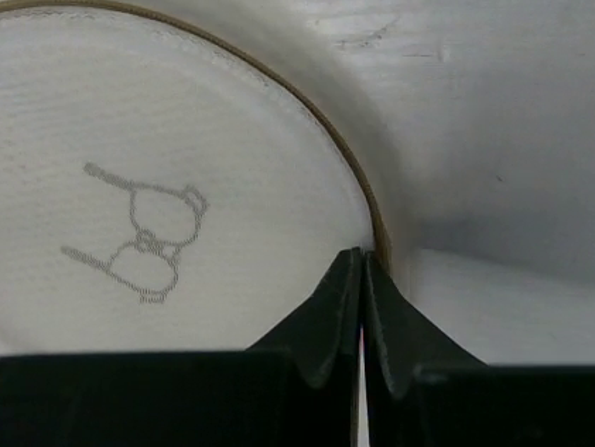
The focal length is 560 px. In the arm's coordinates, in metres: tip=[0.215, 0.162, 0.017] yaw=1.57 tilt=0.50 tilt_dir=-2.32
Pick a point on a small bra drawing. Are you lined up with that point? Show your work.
Small bra drawing: pixel (139, 238)
Going straight down, the gripper lands at: (367, 233)
Error right in the picture ≈ -0.071 m
Error up in the picture ≈ -0.012 m
Picture right, in the arm's axes = (cos(yaw), sin(yaw)) = (cos(1.57), sin(1.57)) = (0.001, 1.000)
Picture up, in the arm's axes = (-sin(yaw), cos(yaw)) = (-1.000, 0.001)
Move = error right · picture right + error up · picture up = -0.071 · (0.001, 1.000) + (-0.012) · (-1.000, 0.001) = (0.012, -0.071) m
New position = tip + move = (0.215, 0.162) + (0.012, -0.071) = (0.227, 0.091) m
Distance to move = √(0.012² + (-0.071)²) = 0.072 m
Lined up (within 0.02 m)? 0.072 ≥ 0.02, so no
